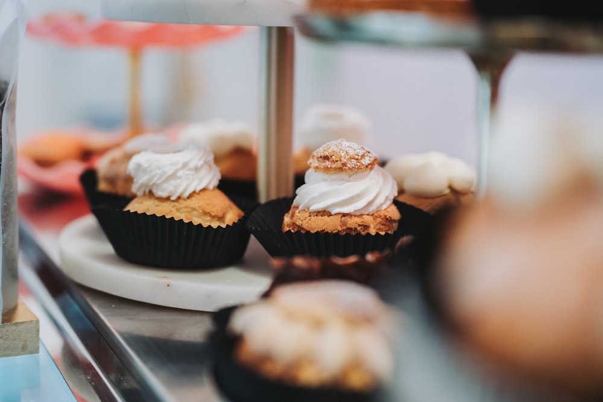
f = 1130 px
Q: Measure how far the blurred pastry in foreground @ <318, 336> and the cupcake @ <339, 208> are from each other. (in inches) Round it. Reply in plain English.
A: From the blurred pastry in foreground @ <318, 336> to the cupcake @ <339, 208> it is 6in.
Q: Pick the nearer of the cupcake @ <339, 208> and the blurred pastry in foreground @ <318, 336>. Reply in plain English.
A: Between the cupcake @ <339, 208> and the blurred pastry in foreground @ <318, 336>, the one that comes first in depth is the blurred pastry in foreground.
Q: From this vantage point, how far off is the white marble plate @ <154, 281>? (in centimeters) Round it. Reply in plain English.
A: From where the picture was taken, the white marble plate @ <154, 281> is about 53cm away.
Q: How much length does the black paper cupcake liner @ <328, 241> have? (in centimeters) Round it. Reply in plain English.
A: From one end to the other, the black paper cupcake liner @ <328, 241> is roughly 8cm.
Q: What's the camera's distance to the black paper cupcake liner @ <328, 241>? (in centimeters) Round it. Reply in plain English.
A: Seen from the camera, the black paper cupcake liner @ <328, 241> lies at a depth of 52cm.
